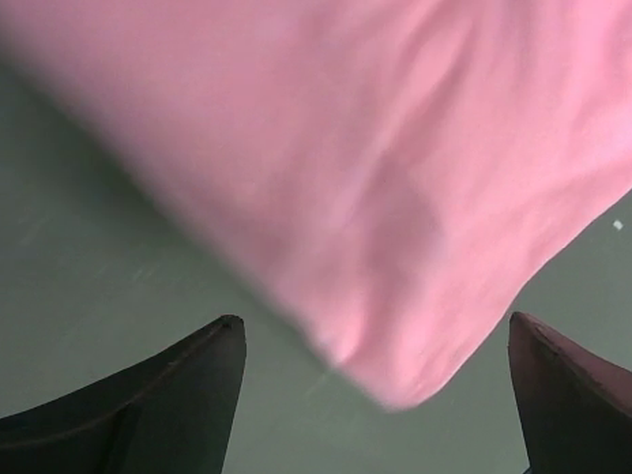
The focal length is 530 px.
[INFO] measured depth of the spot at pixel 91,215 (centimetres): 16
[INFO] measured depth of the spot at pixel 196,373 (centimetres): 11
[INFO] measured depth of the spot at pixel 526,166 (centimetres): 19
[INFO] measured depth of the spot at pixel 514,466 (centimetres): 31
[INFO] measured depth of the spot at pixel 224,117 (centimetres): 15
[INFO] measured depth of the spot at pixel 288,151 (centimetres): 16
